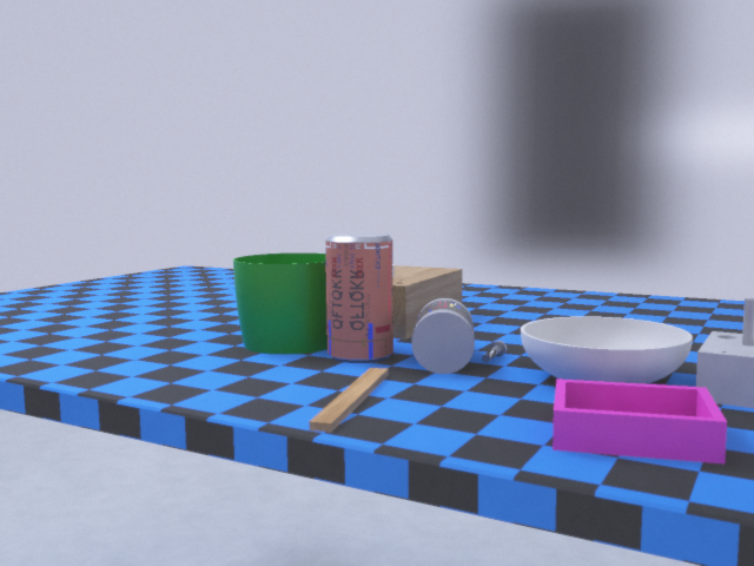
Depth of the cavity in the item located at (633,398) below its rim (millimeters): 20
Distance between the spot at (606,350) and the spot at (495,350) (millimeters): 160
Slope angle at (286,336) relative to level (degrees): 81
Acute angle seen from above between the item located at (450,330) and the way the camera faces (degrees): 6
